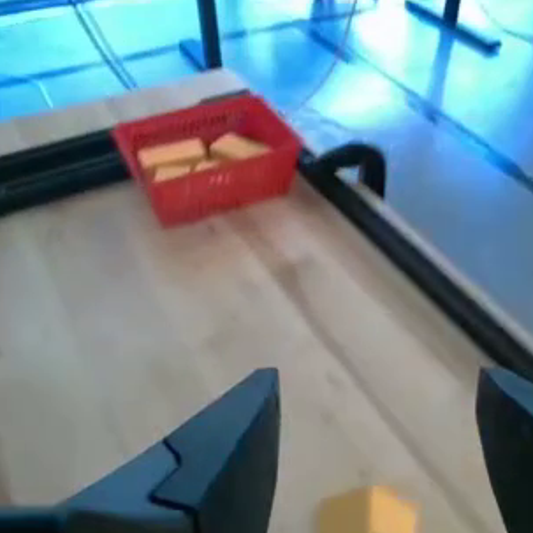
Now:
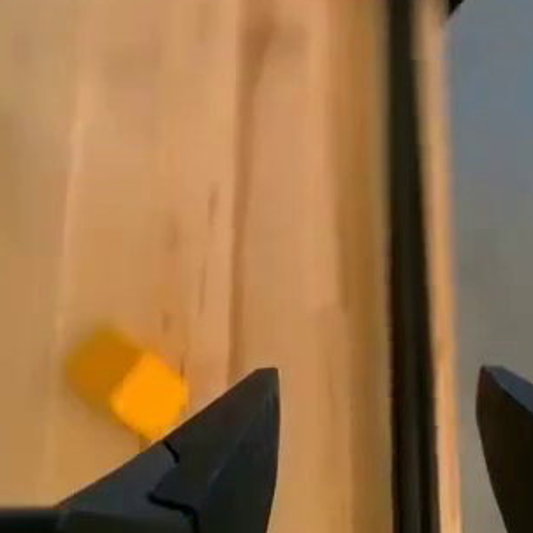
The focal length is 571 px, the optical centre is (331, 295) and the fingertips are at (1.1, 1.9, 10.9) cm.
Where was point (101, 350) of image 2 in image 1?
[332, 511]
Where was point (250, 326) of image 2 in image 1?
[419, 441]
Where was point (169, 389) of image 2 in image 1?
[397, 508]
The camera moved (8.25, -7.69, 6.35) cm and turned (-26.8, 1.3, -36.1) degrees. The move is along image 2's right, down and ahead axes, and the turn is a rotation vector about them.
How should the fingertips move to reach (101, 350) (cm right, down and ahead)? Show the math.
Match in image 1: (332, 511)
Lens distortion: small
With the camera's turn undone = (332, 511) rotated by (26.8, -1.3, 36.1) degrees = (279, 209)
Disparity in x = 279 - 101 = 178 px
Pixels from centre = 279 - 331 = -52 px
Depth = (focal length * move right - pixels from centre * move ahead) / disparity = (571 * 8.25 - (-52) * 6.35) / 178 = (4710.75 - (-330.2)) / 178 = 5040.95 / 178 = 28.3 cm
Right of the camera = (x - centre x) * depth / focal length = (101 - 331) * 28.3 / 571 = -11.4 cm
Down from the camera = (y - centre y) * depth / focal length = (350 - 295) * 28.3 / 571 = 2.7 cm
Offset = (right, down, depth) - fingertips = (-11.4, 2.7, 28.3) - (1.1, 1.9, 10.9) = (-12.5, 0.8, 17.4) cm
Between the fingers? no
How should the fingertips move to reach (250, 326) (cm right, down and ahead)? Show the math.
Match in image 1: (419, 441)
Lens distortion: small
With the camera's turn undone = (419, 441) rotated by (26.8, -1.3, 36.1) degrees = (386, 206)
Disparity in x = 386 - 250 = 136 px
Pixels from centre = 386 - 331 = 55 px
Depth = (focal length * move right - pixels from centre * move ahead) / disparity = (571 * 8.25 - 55 * 6.35) / 136 = (4710.75 - 349.25) / 136 = 4361.5 / 136 = 32.1 cm
Right of the camera = (x - centre x) * depth / focal length = (250 - 331) * 32.1 / 571 = -4.6 cm
Down from the camera = (y - centre y) * depth / focal length = (326 - 295) * 32.1 / 571 = 1.7 cm
Offset = (right, down, depth) - fingertips = (-4.6, 1.7, 32.1) - (1.1, 1.9, 10.9) = (-5.7, -0.2, 21.2) cm
Between the fingers? no
